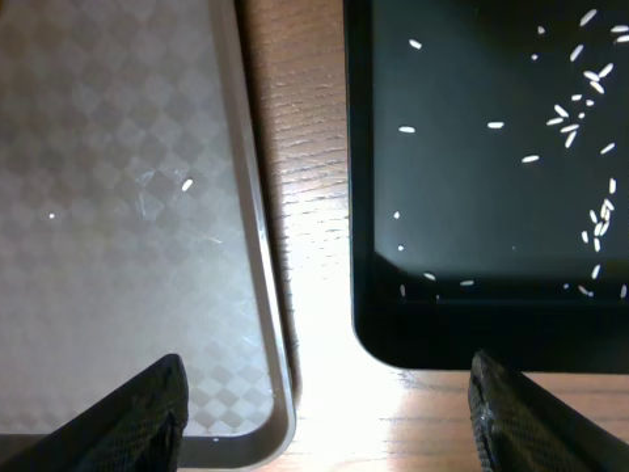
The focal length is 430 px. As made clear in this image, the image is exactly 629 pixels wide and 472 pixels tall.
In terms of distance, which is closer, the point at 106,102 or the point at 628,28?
the point at 628,28

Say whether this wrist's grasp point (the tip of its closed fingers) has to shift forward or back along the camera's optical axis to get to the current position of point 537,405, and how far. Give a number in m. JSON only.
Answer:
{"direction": "back", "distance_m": 0.026}

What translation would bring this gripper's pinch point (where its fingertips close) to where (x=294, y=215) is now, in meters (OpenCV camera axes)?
(-0.011, -0.044, 0.115)

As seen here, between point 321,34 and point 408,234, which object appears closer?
point 321,34

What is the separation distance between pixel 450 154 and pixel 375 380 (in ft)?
0.447

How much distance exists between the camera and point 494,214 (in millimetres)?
195

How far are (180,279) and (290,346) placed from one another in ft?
0.236

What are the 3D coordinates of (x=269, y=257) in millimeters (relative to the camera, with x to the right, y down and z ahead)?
(-22, 11, 213)

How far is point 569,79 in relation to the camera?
168 mm

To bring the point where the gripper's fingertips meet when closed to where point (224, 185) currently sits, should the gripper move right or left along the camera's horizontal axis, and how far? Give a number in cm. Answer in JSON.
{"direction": "left", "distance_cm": 4.4}

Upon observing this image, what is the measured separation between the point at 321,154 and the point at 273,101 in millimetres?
32

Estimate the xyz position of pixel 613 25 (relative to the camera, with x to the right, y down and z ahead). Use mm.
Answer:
(115, -80, 159)

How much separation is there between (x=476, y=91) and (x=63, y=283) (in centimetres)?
23.3

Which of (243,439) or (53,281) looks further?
(243,439)

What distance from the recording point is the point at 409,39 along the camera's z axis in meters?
0.170

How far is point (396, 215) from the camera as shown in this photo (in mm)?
200

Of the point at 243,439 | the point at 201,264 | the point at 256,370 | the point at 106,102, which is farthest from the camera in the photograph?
the point at 243,439

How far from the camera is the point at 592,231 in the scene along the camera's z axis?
193 mm

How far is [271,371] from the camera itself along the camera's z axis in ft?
0.799

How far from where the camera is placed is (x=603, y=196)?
185mm

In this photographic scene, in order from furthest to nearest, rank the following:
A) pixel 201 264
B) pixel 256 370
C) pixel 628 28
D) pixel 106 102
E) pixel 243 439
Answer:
pixel 243 439, pixel 256 370, pixel 201 264, pixel 106 102, pixel 628 28

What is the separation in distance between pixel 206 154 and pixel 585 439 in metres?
0.178

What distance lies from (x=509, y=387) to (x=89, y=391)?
271mm

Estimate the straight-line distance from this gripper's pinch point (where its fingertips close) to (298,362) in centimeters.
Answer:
15.7

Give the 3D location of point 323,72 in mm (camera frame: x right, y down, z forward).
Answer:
(4, -70, 181)

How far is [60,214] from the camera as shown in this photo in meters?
0.220

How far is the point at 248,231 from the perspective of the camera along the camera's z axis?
8.32 inches
